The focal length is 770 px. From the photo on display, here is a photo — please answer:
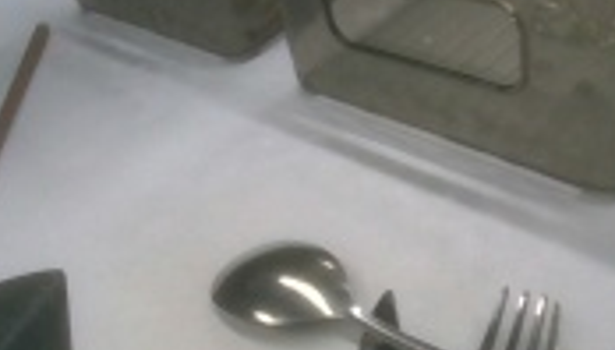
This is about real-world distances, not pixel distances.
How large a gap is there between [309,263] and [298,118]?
8.8 centimetres

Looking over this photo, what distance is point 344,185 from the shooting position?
282 mm

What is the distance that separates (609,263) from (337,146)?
113 millimetres

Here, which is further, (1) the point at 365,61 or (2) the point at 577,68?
(1) the point at 365,61

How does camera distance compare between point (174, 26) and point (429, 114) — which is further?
point (174, 26)

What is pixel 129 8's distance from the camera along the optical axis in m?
0.41

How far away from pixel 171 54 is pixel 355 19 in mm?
134

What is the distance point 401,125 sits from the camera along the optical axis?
30.3 cm

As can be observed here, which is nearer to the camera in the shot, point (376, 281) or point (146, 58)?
point (376, 281)

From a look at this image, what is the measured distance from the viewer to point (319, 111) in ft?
1.06

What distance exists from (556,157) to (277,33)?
167 mm

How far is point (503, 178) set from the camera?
10.53 inches

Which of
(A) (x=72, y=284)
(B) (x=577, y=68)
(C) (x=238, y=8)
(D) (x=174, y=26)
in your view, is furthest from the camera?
(D) (x=174, y=26)

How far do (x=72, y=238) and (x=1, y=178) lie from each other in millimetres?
65

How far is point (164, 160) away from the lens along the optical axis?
0.32 meters

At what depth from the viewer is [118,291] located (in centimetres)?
26.0

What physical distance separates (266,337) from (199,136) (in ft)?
0.40

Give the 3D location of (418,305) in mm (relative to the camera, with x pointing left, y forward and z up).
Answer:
(-33, 230, -40)

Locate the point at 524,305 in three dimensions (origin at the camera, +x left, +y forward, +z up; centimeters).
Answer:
(-6.2, 22.0, -3.8)

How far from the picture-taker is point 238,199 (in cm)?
28.7

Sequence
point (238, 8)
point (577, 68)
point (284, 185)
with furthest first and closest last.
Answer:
point (238, 8) > point (284, 185) > point (577, 68)

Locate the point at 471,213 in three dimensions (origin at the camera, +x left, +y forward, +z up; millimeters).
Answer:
(-54, 257, -13)

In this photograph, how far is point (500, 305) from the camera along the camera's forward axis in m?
0.22
